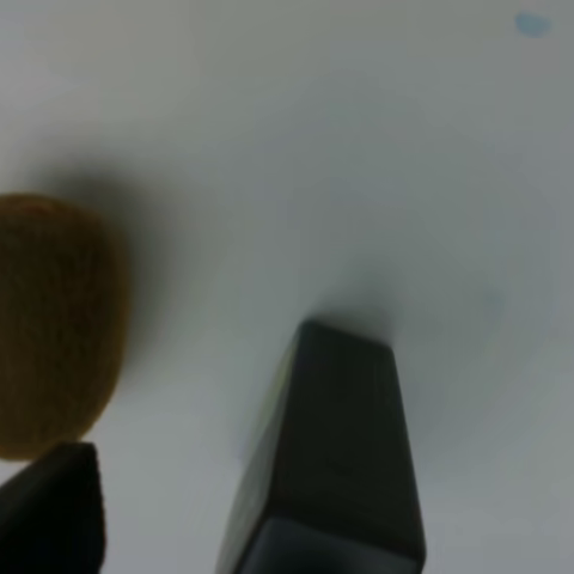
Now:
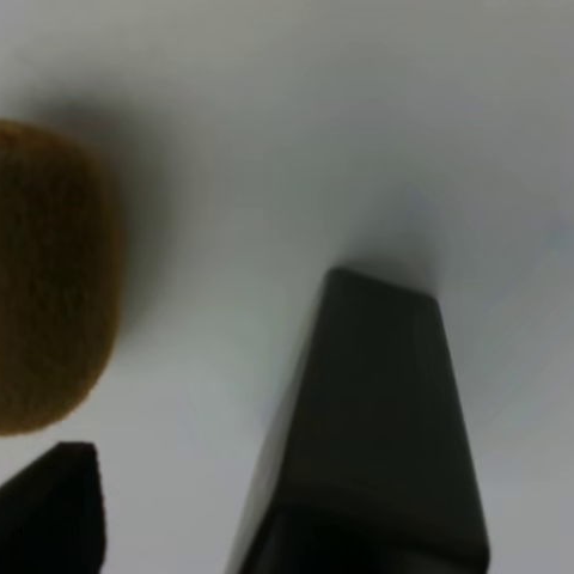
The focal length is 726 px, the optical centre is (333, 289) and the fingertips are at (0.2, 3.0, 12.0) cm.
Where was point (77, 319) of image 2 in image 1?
[93, 363]
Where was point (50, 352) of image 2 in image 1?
[69, 390]
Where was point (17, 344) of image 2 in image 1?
[42, 384]
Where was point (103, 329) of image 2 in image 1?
[111, 369]
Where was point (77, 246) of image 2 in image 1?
[97, 303]
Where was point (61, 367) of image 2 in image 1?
[77, 403]
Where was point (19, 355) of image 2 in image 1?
[43, 392]
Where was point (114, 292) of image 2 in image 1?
[122, 339]
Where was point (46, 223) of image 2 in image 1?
[73, 284]
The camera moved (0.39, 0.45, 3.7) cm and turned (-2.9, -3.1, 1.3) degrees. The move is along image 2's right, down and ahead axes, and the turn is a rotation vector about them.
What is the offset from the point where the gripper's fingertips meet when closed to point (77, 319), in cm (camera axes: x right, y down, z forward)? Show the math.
Match in image 1: (93, 363)
Lens distortion: small
Corrected for the turn = (93, 363) rotated by (2.9, 3.1, -1.3) degrees = (138, 330)
Disparity in x = 138 - 77 = 61 px
Pixels from centre = 138 - 333 = -195 px
Depth = (focal length * move right - pixels from centre * move ahead) / disparity = (726 * 0.39 - (-195) * 3.7) / 61 = (283.14 - (-721.5)) / 61 = 1004.64 / 61 = 16.5 cm
Right of the camera = (x - centre x) * depth / focal length = (77 - 333) * 16.5 / 726 = -5.8 cm
Down from the camera = (y - centre y) * depth / focal length = (319 - 289) * 16.5 / 726 = 0.7 cm
Offset = (right, down, depth) - fingertips = (-5.8, 0.7, 16.5) - (0.2, 3.0, 12.0) = (-6.0, -2.3, 4.5) cm
Between the fingers? no
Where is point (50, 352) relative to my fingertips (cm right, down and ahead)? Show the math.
Match in image 1: (69, 390)
Lens distortion: small
Corrected for the turn = (69, 390) rotated by (2.9, 3.1, -1.3) degrees = (116, 357)
Disparity in x = 116 - 50 = 66 px
Pixels from centre = 116 - 333 = -217 px
Depth = (focal length * move right - pixels from centre * move ahead) / disparity = (726 * 0.39 - (-217) * 3.7) / 66 = (283.14 - (-802.9)) / 66 = 1086.04 / 66 = 16.5 cm
Right of the camera = (x - centre x) * depth / focal length = (50 - 333) * 16.5 / 726 = -6.4 cm
Down from the camera = (y - centre y) * depth / focal length = (352 - 289) * 16.5 / 726 = 1.4 cm
Offset = (right, down, depth) - fingertips = (-6.4, 1.4, 16.5) - (0.2, 3.0, 12.0) = (-6.6, -1.6, 4.5) cm
Between the fingers? no
